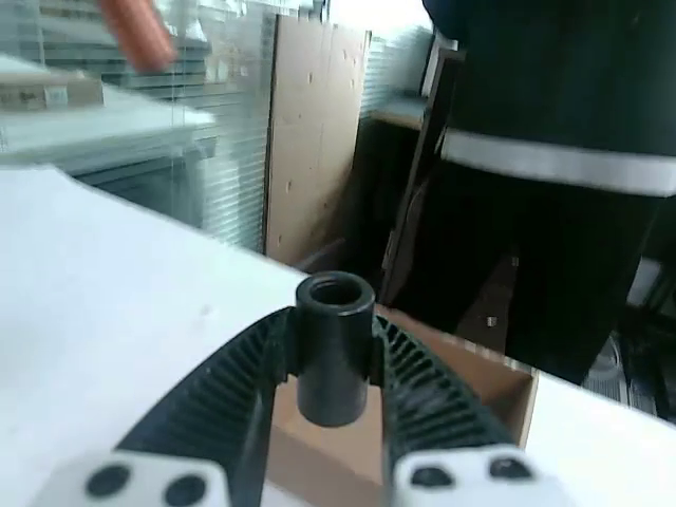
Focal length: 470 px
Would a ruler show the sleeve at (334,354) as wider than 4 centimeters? no
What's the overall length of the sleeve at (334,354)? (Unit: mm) 43 millimeters
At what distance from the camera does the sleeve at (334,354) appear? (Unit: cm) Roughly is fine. 12 centimeters
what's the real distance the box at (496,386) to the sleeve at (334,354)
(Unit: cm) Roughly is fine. 28 centimeters
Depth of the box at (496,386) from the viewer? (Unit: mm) 366 millimeters
